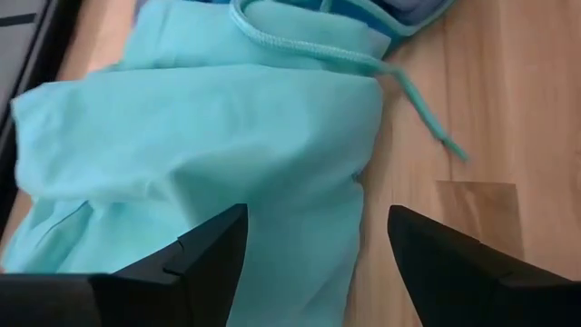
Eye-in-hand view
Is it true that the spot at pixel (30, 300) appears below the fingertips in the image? yes
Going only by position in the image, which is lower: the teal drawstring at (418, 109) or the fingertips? the fingertips
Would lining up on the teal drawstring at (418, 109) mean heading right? yes
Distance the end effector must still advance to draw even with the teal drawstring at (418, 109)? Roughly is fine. 0.09 metres
